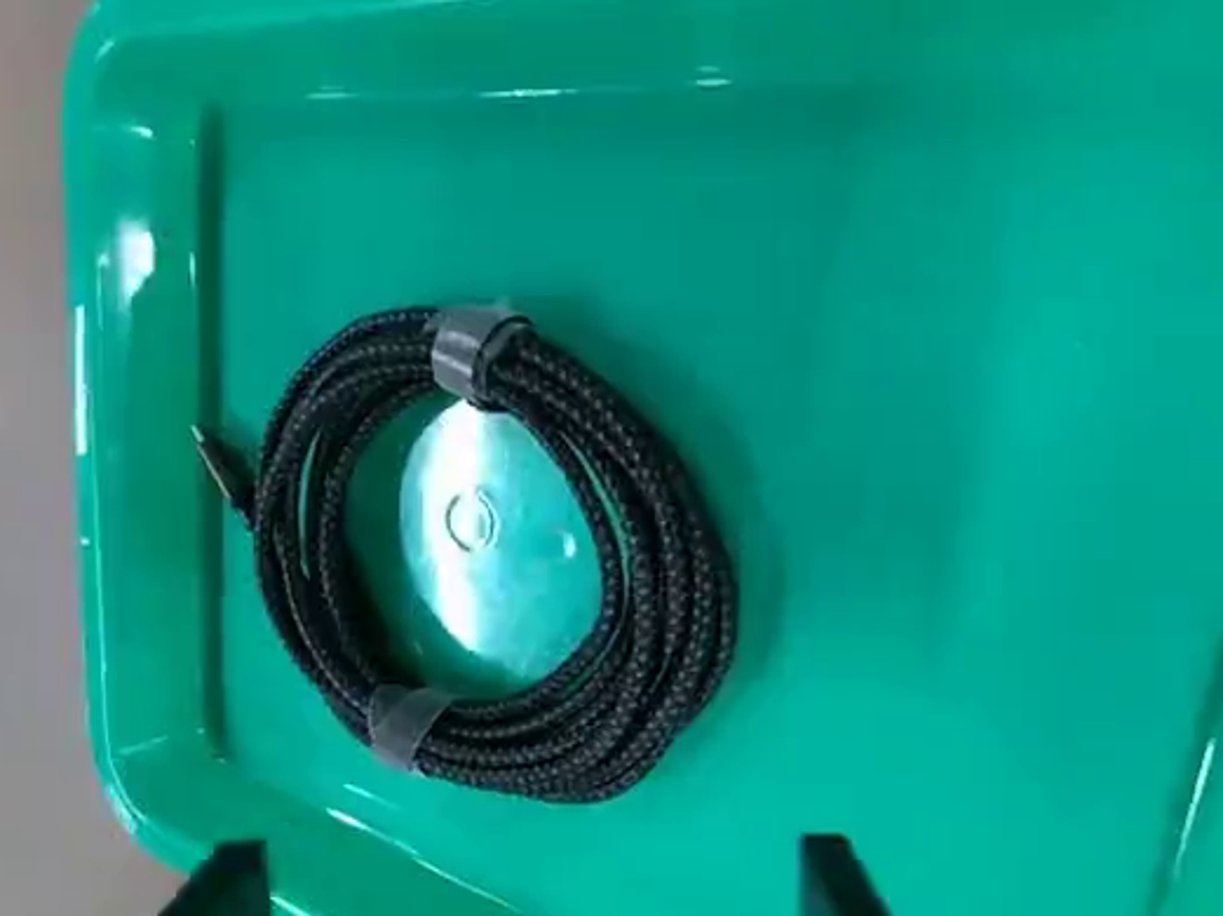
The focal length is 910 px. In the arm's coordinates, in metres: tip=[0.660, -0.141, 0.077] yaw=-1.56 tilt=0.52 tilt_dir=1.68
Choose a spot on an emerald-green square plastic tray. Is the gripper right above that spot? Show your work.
Emerald-green square plastic tray: pixel (947, 245)
Spot straight below the gripper: (693, 721)
Offset right in the image ≈ 0.049 m
Offset up in the image ≈ 0.103 m
Image right, in the arm's axes = (cos(yaw), sin(yaw)) = (cos(-1.56), sin(-1.56)) = (0.011, -1.000)
Image up, in the arm's axes = (-sin(yaw), cos(yaw)) = (1.000, 0.011)
Move = offset right × image right + offset up × image up = 0.049 × (0.011, -1.000) + 0.103 × (1.000, 0.011) = (0.104, -0.048) m
Target = tip + move = (0.660, -0.141) + (0.104, -0.048) = (0.764, -0.189) m
Length of the move = √(0.104² + (-0.048)²) = 0.115 m
Lined up (within 0.02 m)? 0.115 ≥ 0.02, so no
